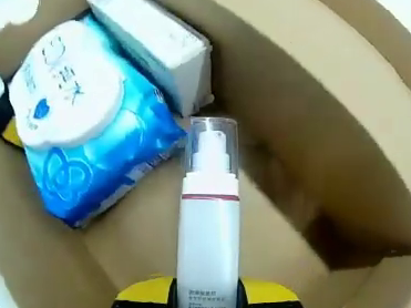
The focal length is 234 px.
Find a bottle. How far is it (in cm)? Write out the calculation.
Location: (207, 232)
Edges: (179, 237), (240, 237)
Apparent span = 240 - 179 = 61 px
Actual span ≈ 2.7 cm
Distance from the camera = focal length * actual span / apparent span = 234 * 2.7 / 61 = 10.4 cm
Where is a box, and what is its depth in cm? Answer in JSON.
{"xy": [359, 159], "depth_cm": 8.0}
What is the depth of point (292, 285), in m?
0.140
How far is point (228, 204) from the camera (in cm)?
10.3
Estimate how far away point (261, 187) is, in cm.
15.4
